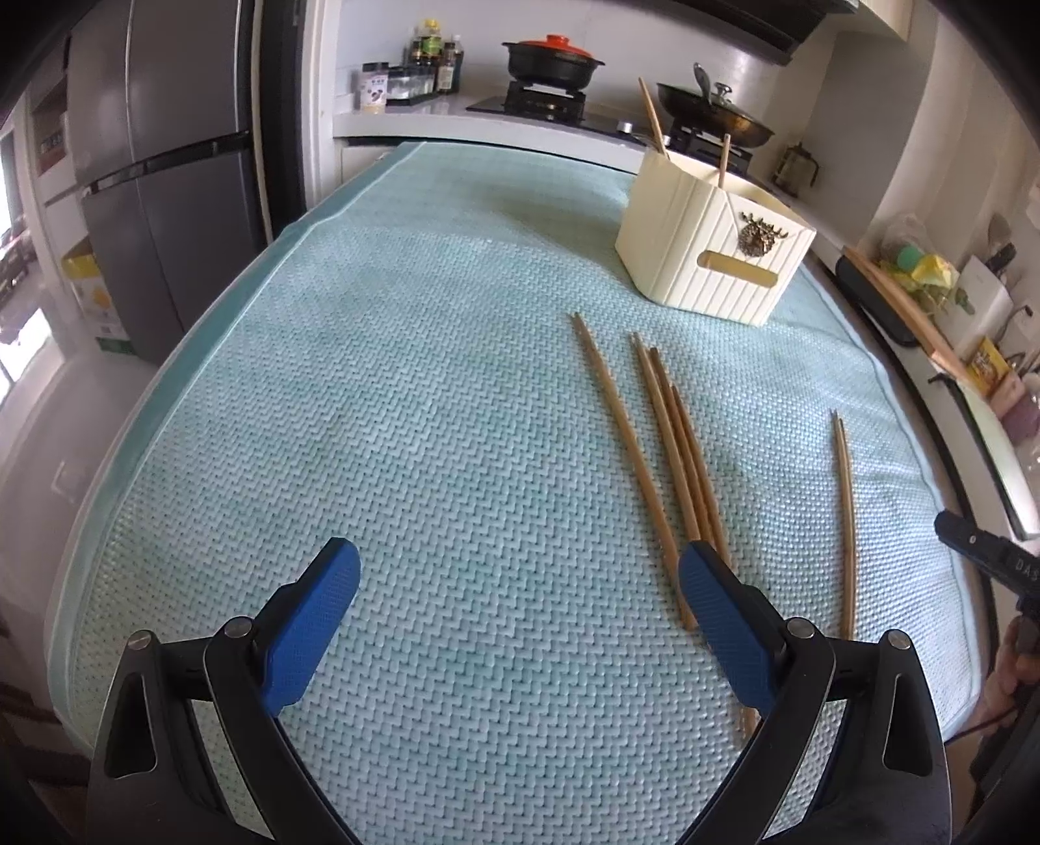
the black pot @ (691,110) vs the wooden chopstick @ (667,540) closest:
The wooden chopstick
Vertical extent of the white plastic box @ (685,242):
12.6 cm
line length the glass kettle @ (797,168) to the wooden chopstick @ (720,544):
135.3 cm
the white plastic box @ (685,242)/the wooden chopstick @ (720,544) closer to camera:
The wooden chopstick
